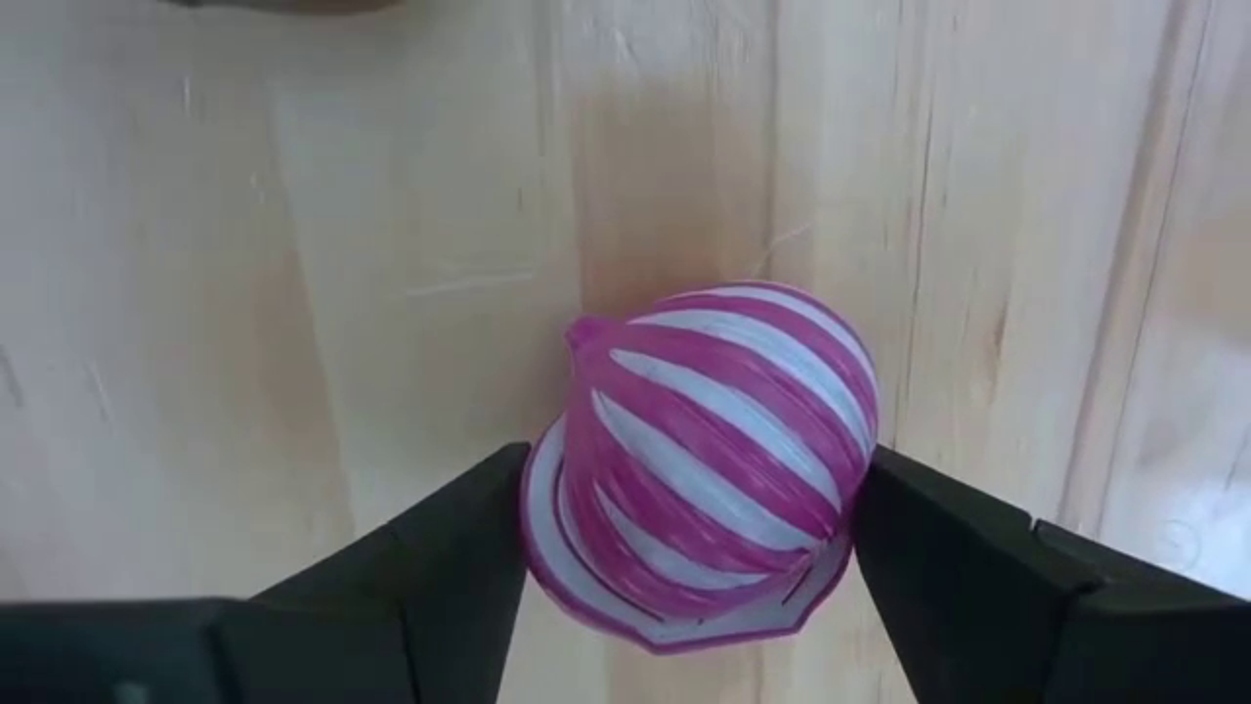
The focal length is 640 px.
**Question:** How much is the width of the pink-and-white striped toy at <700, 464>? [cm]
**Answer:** 4.5cm

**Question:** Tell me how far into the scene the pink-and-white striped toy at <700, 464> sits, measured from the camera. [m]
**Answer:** 0.079m

